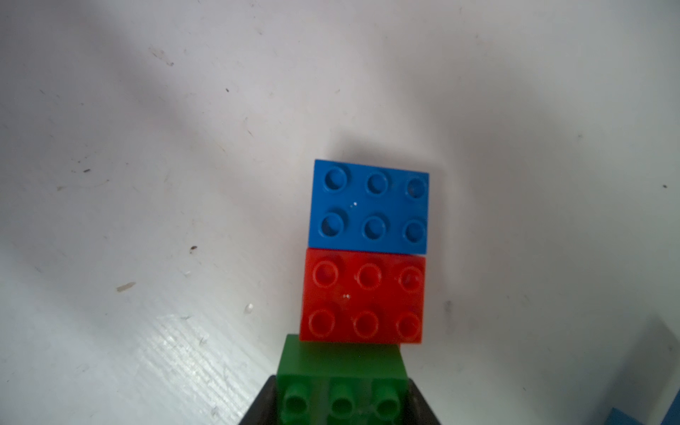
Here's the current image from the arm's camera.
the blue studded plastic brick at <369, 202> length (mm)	41
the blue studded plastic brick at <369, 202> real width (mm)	28
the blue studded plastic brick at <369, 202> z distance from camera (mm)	83
